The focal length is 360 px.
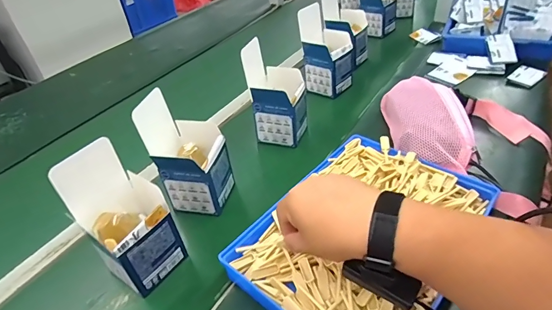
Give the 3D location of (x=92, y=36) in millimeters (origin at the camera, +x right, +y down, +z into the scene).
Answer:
(-1109, -719, 2190)

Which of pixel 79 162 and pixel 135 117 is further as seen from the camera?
pixel 135 117

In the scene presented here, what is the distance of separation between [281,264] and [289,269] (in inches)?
0.51

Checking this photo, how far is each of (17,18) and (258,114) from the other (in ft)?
5.941

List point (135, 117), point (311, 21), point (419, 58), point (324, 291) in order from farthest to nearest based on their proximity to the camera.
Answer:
1. point (419, 58)
2. point (311, 21)
3. point (135, 117)
4. point (324, 291)

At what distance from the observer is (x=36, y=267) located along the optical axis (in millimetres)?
529

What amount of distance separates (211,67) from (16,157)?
83.5cm

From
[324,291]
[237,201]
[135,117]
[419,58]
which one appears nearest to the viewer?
[324,291]

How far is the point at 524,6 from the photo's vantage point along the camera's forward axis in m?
0.847

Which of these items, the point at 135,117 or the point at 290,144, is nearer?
the point at 135,117

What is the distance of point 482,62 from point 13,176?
1015 mm

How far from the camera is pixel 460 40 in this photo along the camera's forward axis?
888 millimetres

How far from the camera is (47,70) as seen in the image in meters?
2.011

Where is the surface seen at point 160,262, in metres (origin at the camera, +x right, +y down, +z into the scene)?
(-0.152, 0.142, 0.476)

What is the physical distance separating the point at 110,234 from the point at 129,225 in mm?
24

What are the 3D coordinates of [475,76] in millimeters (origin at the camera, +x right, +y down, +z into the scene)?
(448, -177, 812)

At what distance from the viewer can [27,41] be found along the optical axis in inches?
74.38

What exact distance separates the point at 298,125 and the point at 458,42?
1.676 feet

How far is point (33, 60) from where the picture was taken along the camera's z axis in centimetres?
193.6

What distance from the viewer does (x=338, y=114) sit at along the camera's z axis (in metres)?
0.898

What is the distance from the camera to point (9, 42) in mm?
1884

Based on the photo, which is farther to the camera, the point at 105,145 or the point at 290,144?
the point at 290,144

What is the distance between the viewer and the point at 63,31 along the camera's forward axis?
80.35 inches
